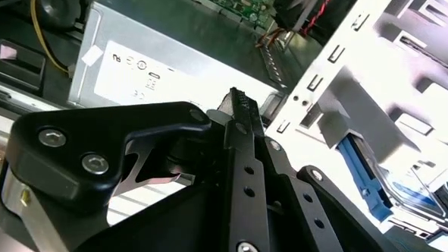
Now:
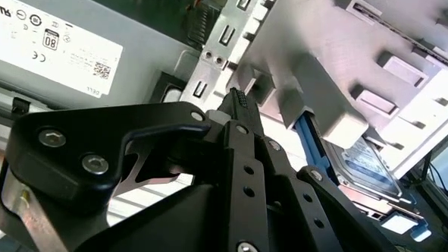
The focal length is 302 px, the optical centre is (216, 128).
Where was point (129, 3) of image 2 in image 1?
[216, 47]
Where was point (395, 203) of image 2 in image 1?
[442, 224]
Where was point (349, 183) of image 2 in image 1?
[400, 205]
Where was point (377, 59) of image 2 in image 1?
[417, 85]
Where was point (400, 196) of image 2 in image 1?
[445, 216]
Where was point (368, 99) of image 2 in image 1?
[406, 122]
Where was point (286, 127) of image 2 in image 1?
[329, 147]
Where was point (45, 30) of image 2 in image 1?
[149, 73]
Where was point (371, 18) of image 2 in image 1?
[415, 49]
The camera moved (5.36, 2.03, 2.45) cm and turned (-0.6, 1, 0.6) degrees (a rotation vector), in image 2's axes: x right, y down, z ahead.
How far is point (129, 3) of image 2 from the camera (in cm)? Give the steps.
Match in image 1: (216, 47)
Lens distortion: small
Corrected for the turn = (216, 47) rotated by (0.6, -1, -0.6) degrees = (210, 44)
Shift in x = 210 − 129 = 81 px
Pixels from centre = 210 − 216 = -6 px
Depth = (focal length × move right − pixels from centre × move ahead) / shift = (302 × 5.36 − (-6) × 2.45) / 81 = (1618.72 − (-14.7)) / 81 = 1633.42 / 81 = 20.2 cm
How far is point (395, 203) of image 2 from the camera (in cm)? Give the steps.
Match in image 1: (442, 224)
Lens distortion: small
Corrected for the turn = (442, 224) rotated by (0.6, -1, -0.6) degrees = (434, 217)
Shift in x = 434 − 395 = 39 px
Pixels from centre = 434 − 216 = 218 px
Depth = (focal length × move right − pixels from centre × move ahead) / shift = (302 × 5.36 − 218 × 2.45) / 39 = (1618.72 − 534.1) / 39 = 1084.62 / 39 = 27.8 cm
